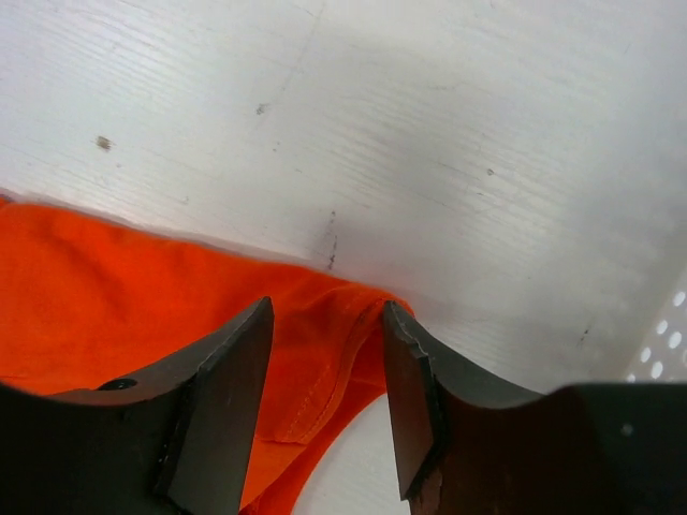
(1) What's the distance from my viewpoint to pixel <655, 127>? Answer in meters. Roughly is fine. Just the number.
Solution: 0.14
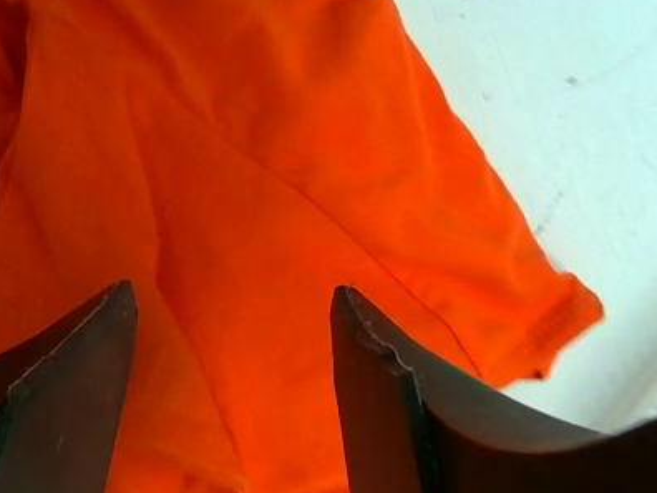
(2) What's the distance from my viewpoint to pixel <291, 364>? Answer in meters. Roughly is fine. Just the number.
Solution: 0.21
